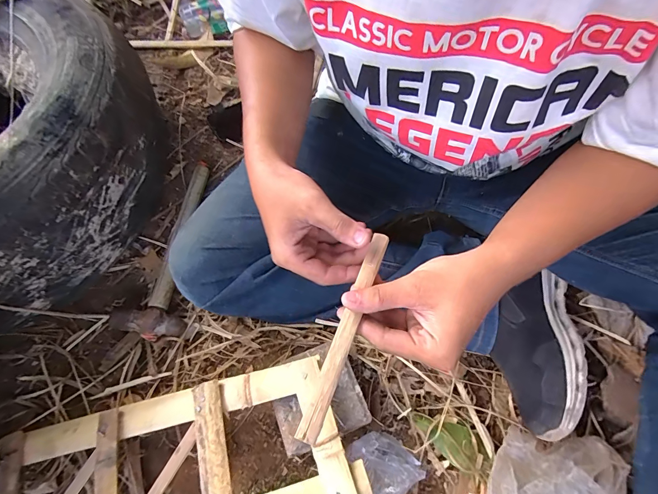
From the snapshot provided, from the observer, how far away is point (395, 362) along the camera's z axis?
45.8 cm

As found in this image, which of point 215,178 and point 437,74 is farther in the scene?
point 215,178

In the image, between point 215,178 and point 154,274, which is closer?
point 154,274

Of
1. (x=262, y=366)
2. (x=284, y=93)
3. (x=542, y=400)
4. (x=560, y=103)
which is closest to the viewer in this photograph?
(x=560, y=103)

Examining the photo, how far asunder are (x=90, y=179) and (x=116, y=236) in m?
0.093

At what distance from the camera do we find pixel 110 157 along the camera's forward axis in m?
0.420

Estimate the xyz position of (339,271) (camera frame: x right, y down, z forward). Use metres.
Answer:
(0.009, 0.022, 0.297)

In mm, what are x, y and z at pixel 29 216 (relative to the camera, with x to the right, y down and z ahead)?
(-318, -32, 362)

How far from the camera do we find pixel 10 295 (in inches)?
15.35

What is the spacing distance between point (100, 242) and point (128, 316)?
105 mm

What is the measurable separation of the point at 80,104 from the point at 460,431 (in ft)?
1.992

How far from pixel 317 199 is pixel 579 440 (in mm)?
410

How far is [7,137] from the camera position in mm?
383

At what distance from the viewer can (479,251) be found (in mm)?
258

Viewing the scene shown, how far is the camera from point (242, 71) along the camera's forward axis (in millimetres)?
364

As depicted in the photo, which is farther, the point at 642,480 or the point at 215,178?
the point at 215,178

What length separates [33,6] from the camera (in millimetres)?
501

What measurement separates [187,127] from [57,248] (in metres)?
0.379

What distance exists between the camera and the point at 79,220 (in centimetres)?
40.3

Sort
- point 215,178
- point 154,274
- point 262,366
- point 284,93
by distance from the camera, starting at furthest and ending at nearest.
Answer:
point 215,178, point 154,274, point 262,366, point 284,93

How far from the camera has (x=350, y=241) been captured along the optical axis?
0.270 metres

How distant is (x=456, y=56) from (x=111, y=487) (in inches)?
19.92

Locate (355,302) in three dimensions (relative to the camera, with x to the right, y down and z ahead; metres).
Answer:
(0.019, 0.041, 0.251)
